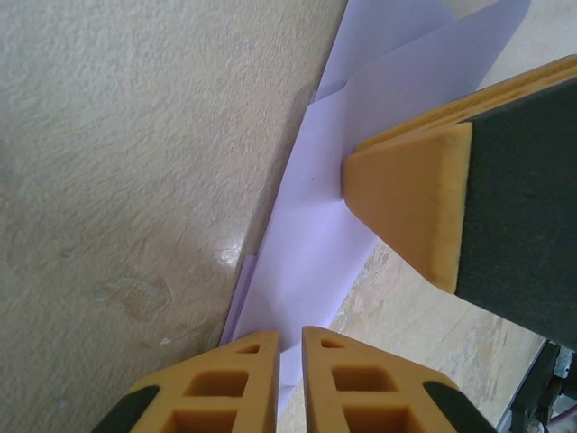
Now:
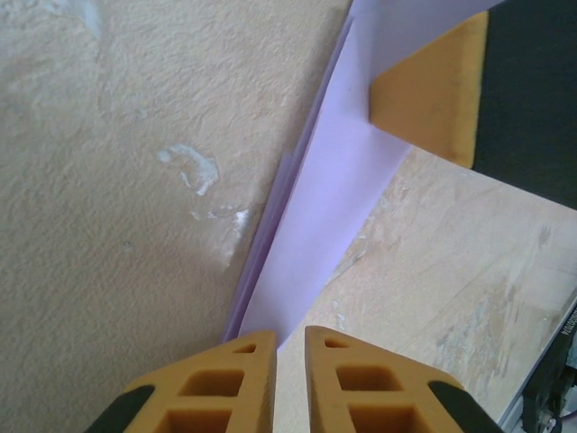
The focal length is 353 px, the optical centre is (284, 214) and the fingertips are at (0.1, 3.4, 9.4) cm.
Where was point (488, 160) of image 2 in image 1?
[473, 288]
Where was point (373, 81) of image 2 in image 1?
[347, 157]
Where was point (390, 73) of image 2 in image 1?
[362, 159]
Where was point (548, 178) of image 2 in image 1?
[542, 314]
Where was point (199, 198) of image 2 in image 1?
[148, 327]
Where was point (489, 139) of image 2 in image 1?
[475, 266]
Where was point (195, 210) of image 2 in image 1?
[144, 341]
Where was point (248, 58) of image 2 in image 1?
[197, 162]
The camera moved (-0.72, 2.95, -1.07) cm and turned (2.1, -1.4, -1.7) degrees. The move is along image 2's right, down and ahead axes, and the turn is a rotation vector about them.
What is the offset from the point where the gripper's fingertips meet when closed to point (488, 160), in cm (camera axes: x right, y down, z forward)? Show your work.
Match in image 1: (473, 288)
Lens distortion: small
With the camera's turn undone = (473, 288) rotated by (-2.1, 1.4, 1.7) degrees = (483, 309)
Shift in y = 309 - 160 = 149 px
Pixels from centre = 309 - 214 = 95 px
Depth = (focal length * move down - pixels from centre * move ahead) / shift = (353 * 2.95 - 95 * (-1.07)) / 149 = (1041.35 - (-101.65)) / 149 = 1143 / 149 = 7.7 cm
Right of the camera = (x - centre x) * depth / focal length = (488 - 284) * 7.7 / 353 = 4.4 cm
Down from the camera = (y - centre y) * depth / focal length = (160 - 214) * 7.7 / 353 = -1.2 cm
From the fingertips = (right, down, depth) - fingertips = (4.4, -1.2, 7.7) - (0.1, 3.4, 9.4) = (4.3, -4.6, -1.7) cm
Would closing now pinch that exact spot? no
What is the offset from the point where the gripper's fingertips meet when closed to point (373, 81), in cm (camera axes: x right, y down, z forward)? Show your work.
Match in image 1: (347, 157)
Lens distortion: small
With the camera's turn undone = (347, 157) rotated by (-2.1, 1.4, 1.7) degrees = (357, 172)
Shift in y = 172 - 81 = 91 px
Pixels from centre = 172 - 214 = -42 px
Depth = (focal length * move down - pixels from centre * move ahead) / shift = (353 * 2.95 - (-42) * (-1.07)) / 91 = (1041.35 - 44.94) / 91 = 996.41 / 91 = 10.9 cm
Right of the camera = (x - centre x) * depth / focal length = (373 - 284) * 10.9 / 353 = 2.7 cm
Down from the camera = (y - centre y) * depth / focal length = (81 - 214) * 10.9 / 353 = -4.1 cm
From the fingertips = (right, down, depth) - fingertips = (2.7, -4.1, 10.9) - (0.1, 3.4, 9.4) = (2.6, -7.5, 1.5) cm
Would closing now pinch that exact spot? no
